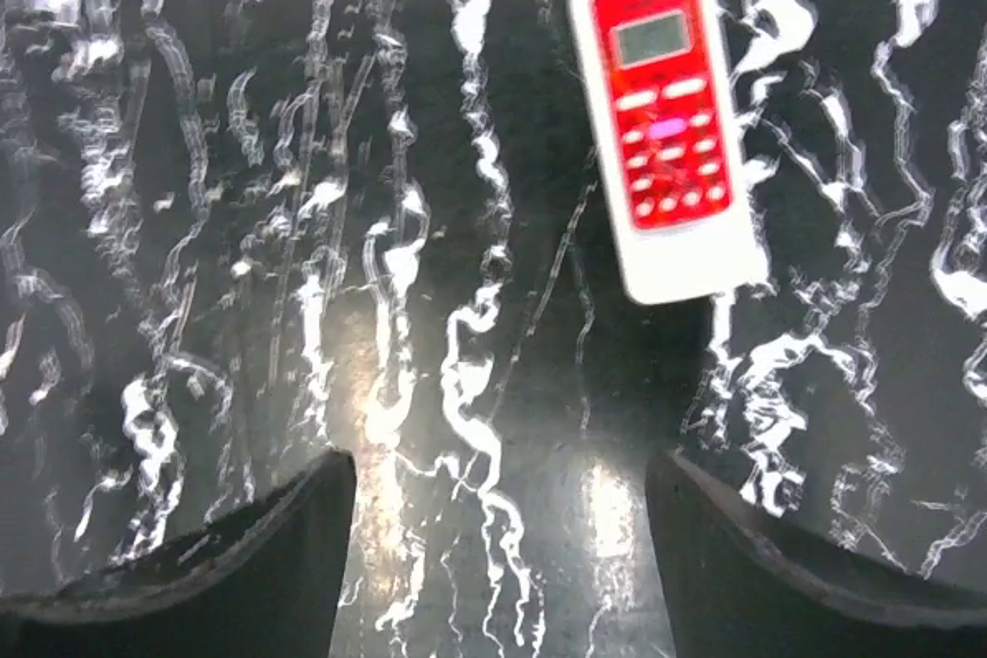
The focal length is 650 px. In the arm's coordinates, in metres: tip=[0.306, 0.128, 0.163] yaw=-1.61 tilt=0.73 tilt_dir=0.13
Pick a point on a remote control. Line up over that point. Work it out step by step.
Remote control: pixel (670, 138)
Spot straight below the gripper: (558, 376)
Offset right in the picture ≈ 0.047 m
Offset up in the picture ≈ 0.100 m
Picture right, in the arm's axes = (cos(yaw), sin(yaw)) = (cos(-1.61), sin(-1.61)) = (-0.039, -0.999)
Picture up, in the arm's axes = (-sin(yaw), cos(yaw)) = (0.999, -0.039)
Move = offset right * picture right + offset up * picture up = 0.047 * (-0.039, -0.999) + 0.100 * (0.999, -0.039) = (0.098, -0.051) m
Goal = tip + move = (0.306, 0.128) + (0.098, -0.051) = (0.404, 0.077) m
Length of the move = sqrt(0.098^2 + (-0.051)^2) = 0.110 m
Lined up to begin with (within 0.02 m)? 0.110 >= 0.02, so no
